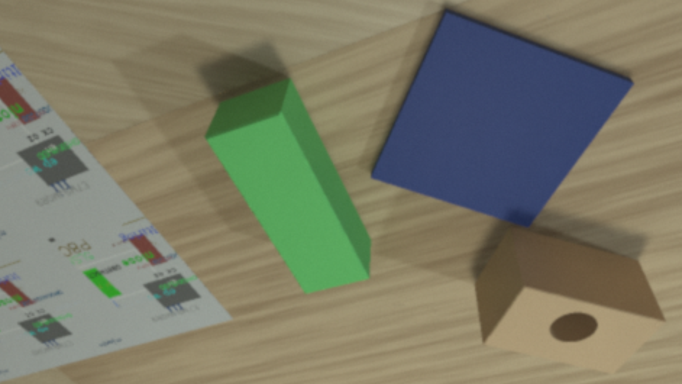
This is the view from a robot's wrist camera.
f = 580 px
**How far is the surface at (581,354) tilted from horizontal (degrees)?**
0

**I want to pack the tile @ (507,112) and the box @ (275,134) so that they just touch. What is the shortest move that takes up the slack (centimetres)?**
1.3

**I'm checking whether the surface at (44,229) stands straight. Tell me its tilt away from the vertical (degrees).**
90

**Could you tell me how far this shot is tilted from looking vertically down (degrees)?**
38

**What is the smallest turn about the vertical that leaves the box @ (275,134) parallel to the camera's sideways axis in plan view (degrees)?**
68

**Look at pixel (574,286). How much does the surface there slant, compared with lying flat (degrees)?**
90

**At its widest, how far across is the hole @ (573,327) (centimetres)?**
2.0

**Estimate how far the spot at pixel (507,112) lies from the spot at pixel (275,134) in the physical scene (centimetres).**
8.8

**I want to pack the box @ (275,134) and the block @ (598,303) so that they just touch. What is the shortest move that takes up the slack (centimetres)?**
5.7

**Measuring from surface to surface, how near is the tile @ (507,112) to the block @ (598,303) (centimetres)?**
0.5

